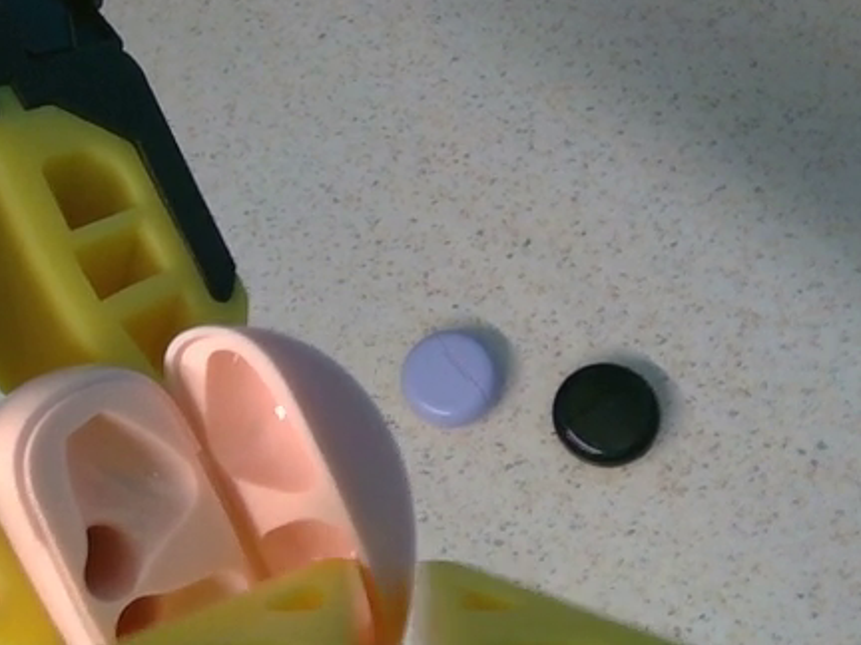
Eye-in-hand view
1. A person stands in front of the camera, facing it. Which of their hands, right or left, is nearer to the black round case at pixel (608, 411)? Answer in JSON.
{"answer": "left"}
2. Does a rightward nudge carry the pink charging case at pixel (106, 492) toward the centre or away from the centre of the image? Answer in JSON.
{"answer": "toward the centre"}
